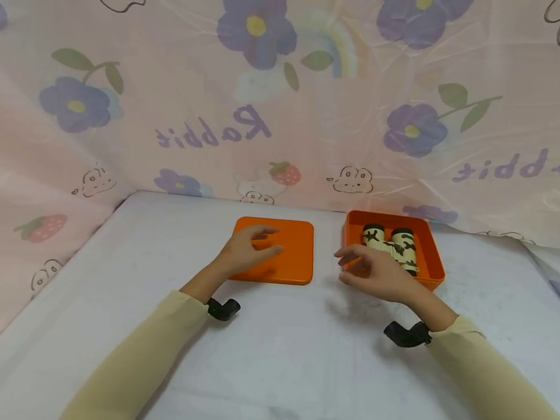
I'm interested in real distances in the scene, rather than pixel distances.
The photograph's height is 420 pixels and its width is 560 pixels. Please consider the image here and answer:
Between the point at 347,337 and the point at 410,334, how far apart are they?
11.1 centimetres

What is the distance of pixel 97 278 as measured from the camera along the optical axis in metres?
0.532

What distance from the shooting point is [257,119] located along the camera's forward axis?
0.508 metres

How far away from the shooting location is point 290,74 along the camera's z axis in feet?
1.422

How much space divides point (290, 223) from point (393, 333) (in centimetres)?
33.1

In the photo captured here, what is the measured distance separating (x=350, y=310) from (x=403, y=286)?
16.1 centimetres

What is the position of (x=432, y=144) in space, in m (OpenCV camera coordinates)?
(0.271, -0.130, 0.471)

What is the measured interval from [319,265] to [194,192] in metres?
0.384

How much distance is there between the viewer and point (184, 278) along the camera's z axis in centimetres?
53.9

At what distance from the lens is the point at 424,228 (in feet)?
1.930

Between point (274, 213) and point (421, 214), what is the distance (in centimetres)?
36.5

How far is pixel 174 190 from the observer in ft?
2.379

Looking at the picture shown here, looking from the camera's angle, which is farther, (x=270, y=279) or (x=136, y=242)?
(x=136, y=242)

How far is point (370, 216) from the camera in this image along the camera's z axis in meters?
0.624

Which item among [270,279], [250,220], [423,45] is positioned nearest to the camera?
[423,45]

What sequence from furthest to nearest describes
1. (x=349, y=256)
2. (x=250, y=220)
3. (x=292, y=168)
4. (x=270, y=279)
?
(x=250, y=220), (x=292, y=168), (x=270, y=279), (x=349, y=256)

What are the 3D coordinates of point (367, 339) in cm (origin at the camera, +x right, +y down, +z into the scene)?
(14.9, 24.5, 45.8)

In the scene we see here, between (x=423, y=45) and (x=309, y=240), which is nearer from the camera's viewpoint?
(x=423, y=45)

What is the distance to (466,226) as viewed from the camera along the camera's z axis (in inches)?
24.59

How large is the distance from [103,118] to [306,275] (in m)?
0.523

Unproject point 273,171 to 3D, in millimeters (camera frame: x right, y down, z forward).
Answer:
(-15, -97, 614)

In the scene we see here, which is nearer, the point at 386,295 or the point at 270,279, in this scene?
the point at 386,295

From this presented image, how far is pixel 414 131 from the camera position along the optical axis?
461 mm
